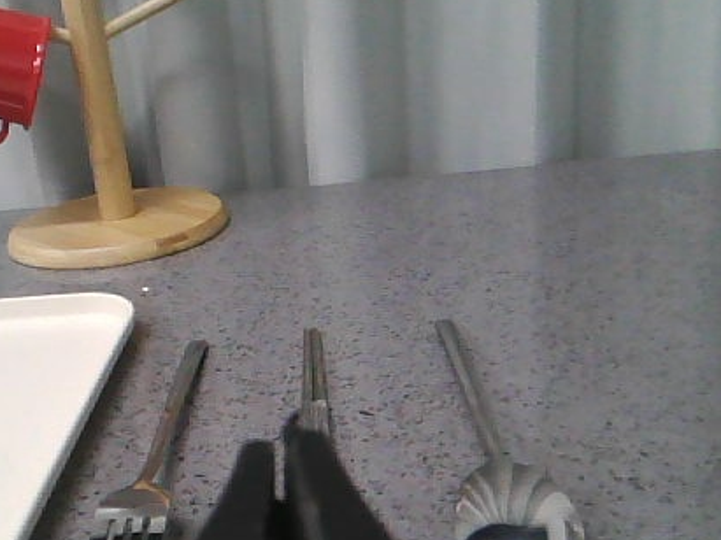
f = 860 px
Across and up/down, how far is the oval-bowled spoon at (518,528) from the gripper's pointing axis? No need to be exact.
7 centimeters to the right, 9 centimeters down.
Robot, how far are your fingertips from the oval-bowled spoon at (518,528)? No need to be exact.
16 centimeters.
